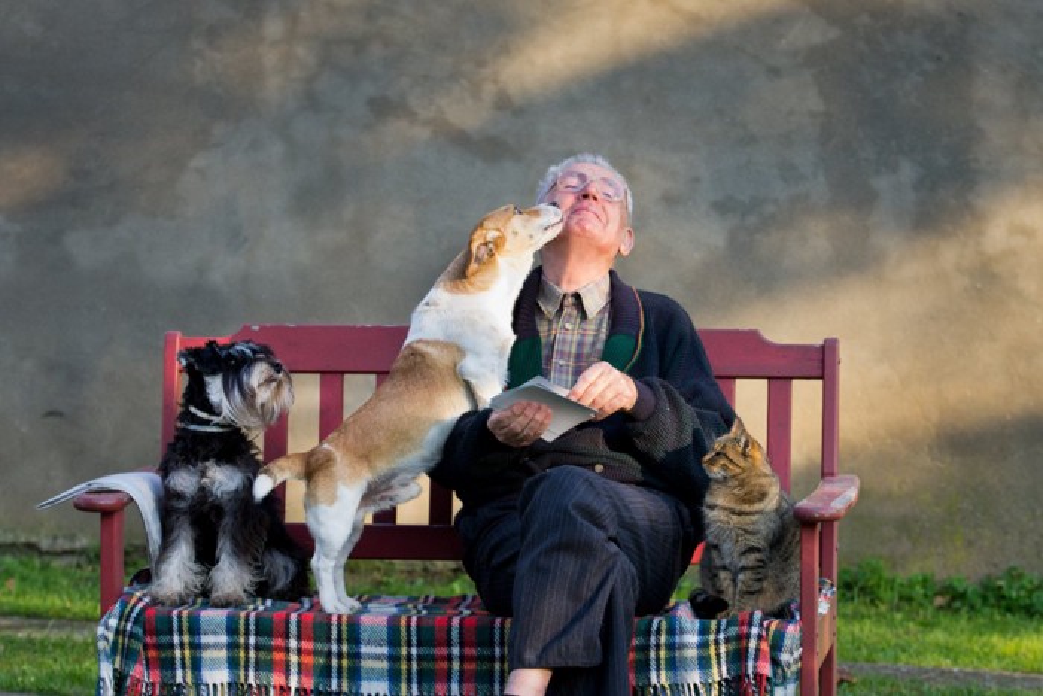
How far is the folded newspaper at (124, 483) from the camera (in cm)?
835.2
